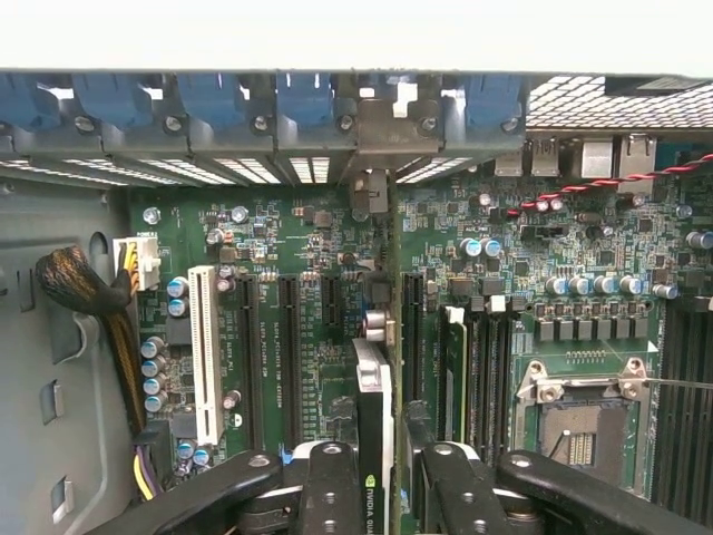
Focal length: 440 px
The spot at <471, 177> appears at a camera distance of 22cm.
The spot at <403, 253> appears at a camera distance of 22cm.
The motherboard at pixel <312, 289> appears at a camera distance of 22cm.
The spot at <217, 327> appears at a camera distance of 21cm.
The spot at <496, 376> appears at a camera distance of 23cm.
